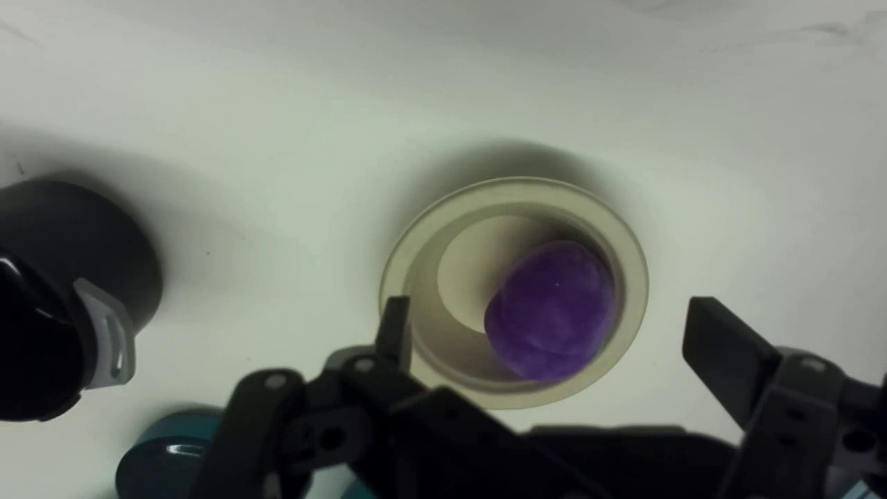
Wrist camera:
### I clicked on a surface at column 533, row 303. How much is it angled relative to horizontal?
Approximately 46°

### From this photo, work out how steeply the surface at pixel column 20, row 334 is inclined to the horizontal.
Approximately 2°

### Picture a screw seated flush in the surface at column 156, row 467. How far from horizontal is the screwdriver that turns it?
Approximately 78°

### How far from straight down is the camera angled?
Approximately 25°

